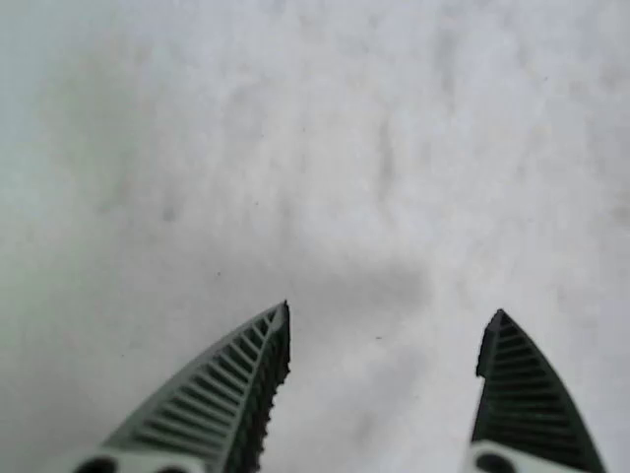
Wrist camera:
Euclidean the spot at pixel (592, 169)–the spot at pixel (270, 344) (cm):
10.2
camera range to the spot at pixel (270, 344) (cm):
10.9
the spot at pixel (595, 84) depth (cm):
12.6
measured depth of the spot at pixel (592, 169) (cm):
12.7
